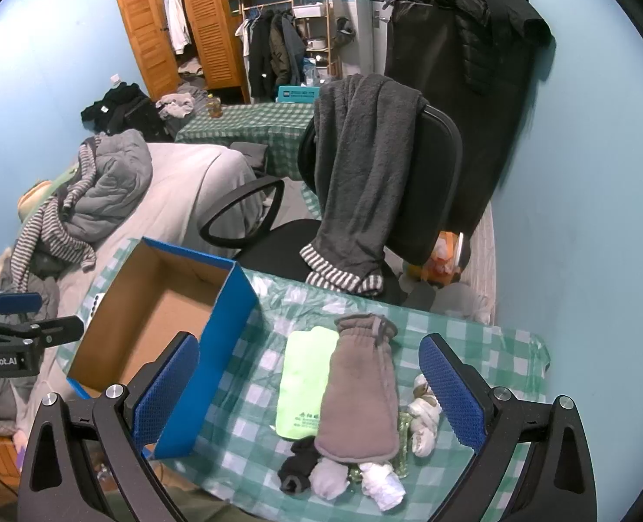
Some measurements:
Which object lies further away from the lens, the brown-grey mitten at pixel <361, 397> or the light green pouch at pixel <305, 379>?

The light green pouch is further.

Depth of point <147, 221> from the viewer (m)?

Maybe 0.96 m.

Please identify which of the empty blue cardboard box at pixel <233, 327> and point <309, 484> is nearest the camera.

Point <309, 484> sits closer.

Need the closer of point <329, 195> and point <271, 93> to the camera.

It's point <329, 195>.

